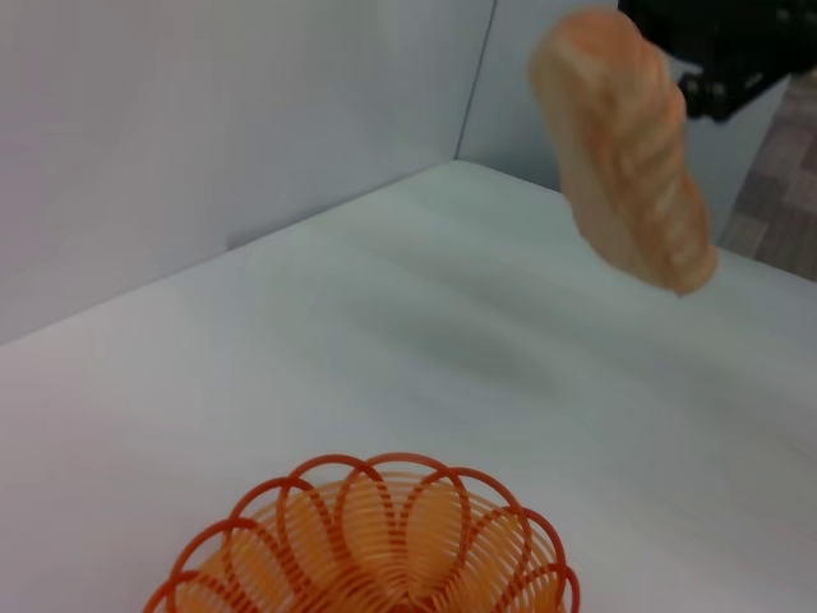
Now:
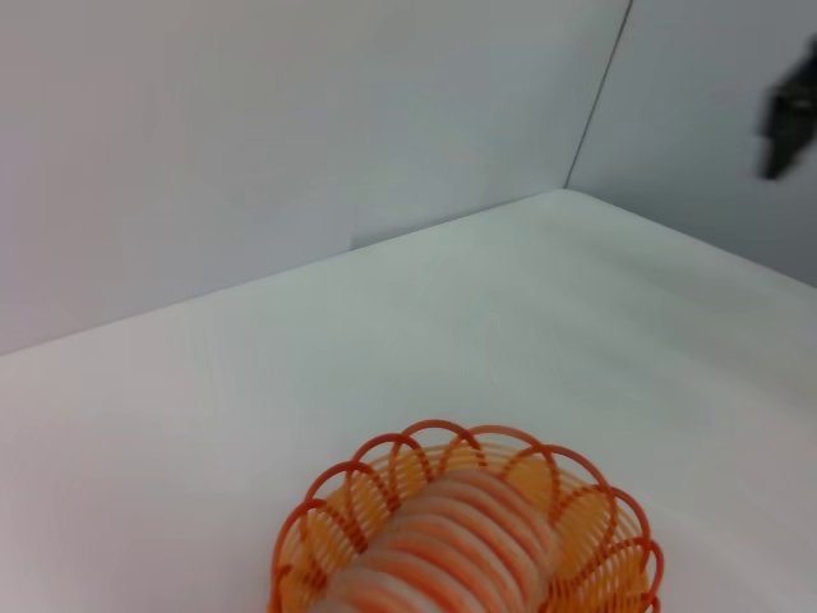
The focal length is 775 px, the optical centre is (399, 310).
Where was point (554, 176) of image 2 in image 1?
[444, 147]
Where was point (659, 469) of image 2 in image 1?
[569, 465]
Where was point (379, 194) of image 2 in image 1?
[255, 185]
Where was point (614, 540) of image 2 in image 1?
[529, 567]
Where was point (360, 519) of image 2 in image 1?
[244, 582]
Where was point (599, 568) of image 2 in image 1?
[514, 600]
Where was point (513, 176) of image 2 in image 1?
[400, 152]
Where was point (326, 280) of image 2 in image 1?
[201, 286]
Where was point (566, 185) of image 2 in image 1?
[456, 156]
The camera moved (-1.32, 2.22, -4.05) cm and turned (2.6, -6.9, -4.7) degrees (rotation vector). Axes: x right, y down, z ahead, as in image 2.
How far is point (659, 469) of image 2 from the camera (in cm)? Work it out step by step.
Match in image 1: (569, 465)
Lens distortion: small
Corrected for the turn = (569, 465) rotated by (-2.6, 6.9, 4.7) degrees = (657, 526)
Disparity in y = 526 − 469 = 57 px
Pixels from centre = 526 − 310 = 216 px
Depth = (focal length × move down − pixels from centre × move ahead) ÷ disparity = (775 × 2.22 − 216 × (-4.05)) ÷ 57 = (1720.5 − (-874.8)) ÷ 57 = 2595.3 ÷ 57 = 45.5 cm
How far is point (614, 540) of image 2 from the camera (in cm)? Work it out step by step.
Match in image 1: (529, 567)
Lens distortion: small
Corrected for the turn = (529, 567) rotated by (-2.6, 6.9, 4.7) degrees = (606, 628)
Disparity in y = 628 − 540 = 88 px
Pixels from centre = 628 − 310 = 318 px
Depth = (focal length × move down − pixels from centre × move ahead) ÷ disparity = (775 × 2.22 − 318 × (-4.05)) ÷ 88 = (1720.5 − (-1287.9)) ÷ 88 = 3008.4 ÷ 88 = 34.2 cm
